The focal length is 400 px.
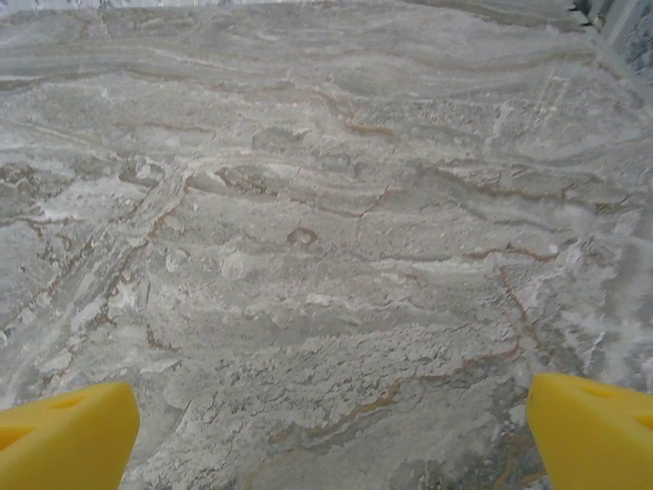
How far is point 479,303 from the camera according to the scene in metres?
0.179

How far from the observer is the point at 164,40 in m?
0.319

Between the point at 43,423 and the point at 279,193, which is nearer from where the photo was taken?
the point at 43,423

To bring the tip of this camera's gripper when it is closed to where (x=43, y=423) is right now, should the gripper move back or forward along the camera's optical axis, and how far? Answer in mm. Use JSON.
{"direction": "back", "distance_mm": 22}

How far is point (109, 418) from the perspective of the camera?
0.083 metres

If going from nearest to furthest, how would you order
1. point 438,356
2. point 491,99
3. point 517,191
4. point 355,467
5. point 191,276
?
point 355,467 < point 438,356 < point 191,276 < point 517,191 < point 491,99

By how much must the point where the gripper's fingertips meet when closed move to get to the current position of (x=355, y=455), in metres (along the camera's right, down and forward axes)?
(0.009, 0.041, 0.050)

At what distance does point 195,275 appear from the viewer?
0.189 metres

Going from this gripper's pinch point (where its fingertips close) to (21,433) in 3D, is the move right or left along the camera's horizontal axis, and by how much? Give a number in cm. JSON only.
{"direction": "left", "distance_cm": 5.6}

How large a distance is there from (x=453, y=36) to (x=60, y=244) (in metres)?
0.315

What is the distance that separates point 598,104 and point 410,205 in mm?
165

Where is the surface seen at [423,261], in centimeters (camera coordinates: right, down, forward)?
(4.6, 0.8, 19.3)

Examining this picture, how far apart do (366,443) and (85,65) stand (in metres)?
0.324

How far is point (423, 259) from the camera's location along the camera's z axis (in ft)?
0.633

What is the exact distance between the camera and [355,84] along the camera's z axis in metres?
0.280

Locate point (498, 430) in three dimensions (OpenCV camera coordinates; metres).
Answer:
(0.064, 0.069, 0.148)

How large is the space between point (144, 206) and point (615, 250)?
24.4cm

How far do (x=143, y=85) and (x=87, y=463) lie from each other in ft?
0.891

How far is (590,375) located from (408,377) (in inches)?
2.91

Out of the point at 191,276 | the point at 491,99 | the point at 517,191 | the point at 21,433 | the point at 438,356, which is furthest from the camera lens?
the point at 491,99

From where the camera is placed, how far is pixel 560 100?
26.8 centimetres

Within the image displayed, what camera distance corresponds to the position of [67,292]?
0.184 m

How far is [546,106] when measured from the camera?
26.4 centimetres

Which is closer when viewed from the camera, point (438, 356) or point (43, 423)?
point (43, 423)

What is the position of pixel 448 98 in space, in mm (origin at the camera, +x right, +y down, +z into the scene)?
(82, -100, 270)

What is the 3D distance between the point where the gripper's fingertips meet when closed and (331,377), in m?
0.069

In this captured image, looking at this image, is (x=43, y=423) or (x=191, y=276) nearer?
(x=43, y=423)
